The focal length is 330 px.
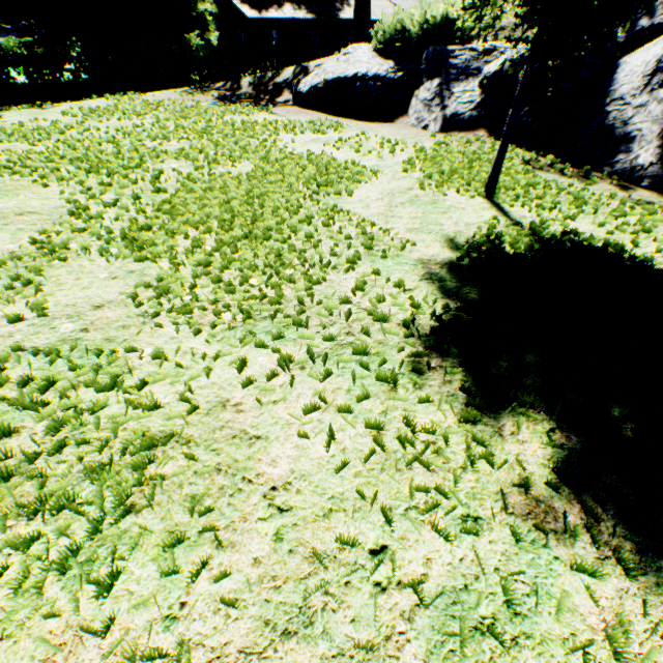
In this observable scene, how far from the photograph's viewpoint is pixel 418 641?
1.19 metres

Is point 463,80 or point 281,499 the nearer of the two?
point 281,499

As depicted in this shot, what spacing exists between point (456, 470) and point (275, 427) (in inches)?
38.2

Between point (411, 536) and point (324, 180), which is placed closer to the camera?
point (411, 536)

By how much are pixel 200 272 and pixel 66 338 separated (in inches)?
42.8

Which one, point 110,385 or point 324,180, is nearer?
point 110,385

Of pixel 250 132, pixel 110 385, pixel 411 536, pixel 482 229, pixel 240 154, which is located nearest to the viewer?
pixel 411 536

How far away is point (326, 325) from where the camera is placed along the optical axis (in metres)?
2.46

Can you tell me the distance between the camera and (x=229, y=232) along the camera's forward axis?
11.5 feet

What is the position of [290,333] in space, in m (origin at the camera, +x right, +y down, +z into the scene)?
(-0.30, 0.01, 2.45)

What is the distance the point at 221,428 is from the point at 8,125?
10554mm

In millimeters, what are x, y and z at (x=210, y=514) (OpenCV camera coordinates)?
(-546, 828, 1501)

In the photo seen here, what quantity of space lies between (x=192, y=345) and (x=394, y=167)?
4632 mm

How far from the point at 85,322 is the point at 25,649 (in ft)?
6.44

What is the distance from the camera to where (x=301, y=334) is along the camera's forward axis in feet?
7.69

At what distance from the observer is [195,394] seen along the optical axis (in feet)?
6.62

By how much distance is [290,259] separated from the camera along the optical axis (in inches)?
125

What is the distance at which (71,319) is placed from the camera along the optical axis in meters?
2.52

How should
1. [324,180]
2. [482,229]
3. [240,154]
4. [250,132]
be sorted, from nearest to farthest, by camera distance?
[482,229] < [324,180] < [240,154] < [250,132]

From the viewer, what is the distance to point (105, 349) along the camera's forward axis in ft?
7.48

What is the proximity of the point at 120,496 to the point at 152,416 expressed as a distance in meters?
0.47

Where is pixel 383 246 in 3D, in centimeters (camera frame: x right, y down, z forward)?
(54, -89, 344)

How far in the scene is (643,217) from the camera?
3.98 meters
